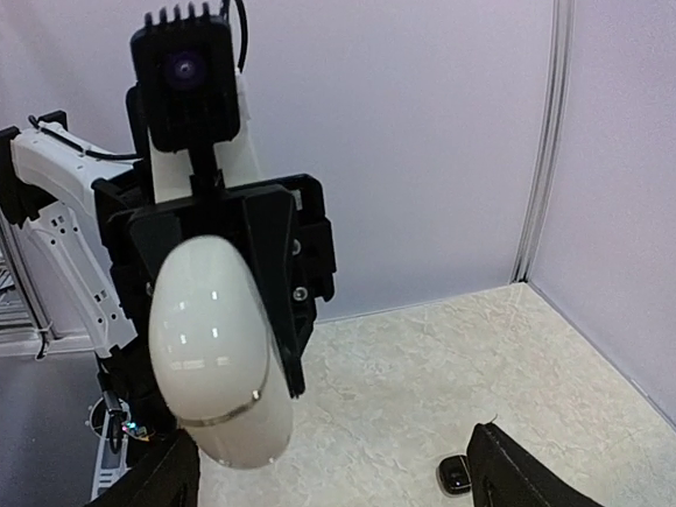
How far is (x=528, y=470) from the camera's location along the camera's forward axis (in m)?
0.07

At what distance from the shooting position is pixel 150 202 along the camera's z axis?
0.25m

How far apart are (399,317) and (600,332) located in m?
0.40

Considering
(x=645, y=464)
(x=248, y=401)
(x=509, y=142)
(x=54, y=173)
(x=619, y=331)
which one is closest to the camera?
(x=248, y=401)

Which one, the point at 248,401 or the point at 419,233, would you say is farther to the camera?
the point at 419,233

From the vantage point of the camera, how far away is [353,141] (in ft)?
2.05

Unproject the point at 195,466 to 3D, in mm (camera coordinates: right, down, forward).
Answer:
(-38, 58, 92)

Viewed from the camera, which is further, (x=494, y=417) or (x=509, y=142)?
(x=509, y=142)

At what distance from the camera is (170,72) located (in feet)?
0.39

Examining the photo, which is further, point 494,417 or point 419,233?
point 419,233

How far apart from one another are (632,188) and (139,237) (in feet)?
2.31

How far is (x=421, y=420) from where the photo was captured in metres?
0.52

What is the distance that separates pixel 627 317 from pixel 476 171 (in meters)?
0.40

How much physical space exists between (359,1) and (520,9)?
313mm

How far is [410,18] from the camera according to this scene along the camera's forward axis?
1.793 ft

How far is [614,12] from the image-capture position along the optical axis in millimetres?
475

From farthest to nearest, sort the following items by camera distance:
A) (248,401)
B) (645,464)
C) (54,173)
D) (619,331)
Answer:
(619,331)
(645,464)
(54,173)
(248,401)

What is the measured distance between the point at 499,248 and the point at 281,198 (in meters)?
0.77

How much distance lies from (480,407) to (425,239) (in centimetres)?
33.9

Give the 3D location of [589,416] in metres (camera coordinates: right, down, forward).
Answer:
(0.387, 0.252, 0.494)

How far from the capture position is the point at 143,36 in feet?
0.35

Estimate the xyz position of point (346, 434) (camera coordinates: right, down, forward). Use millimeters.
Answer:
(13, 246, 504)

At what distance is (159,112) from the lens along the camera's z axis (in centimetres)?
12.7
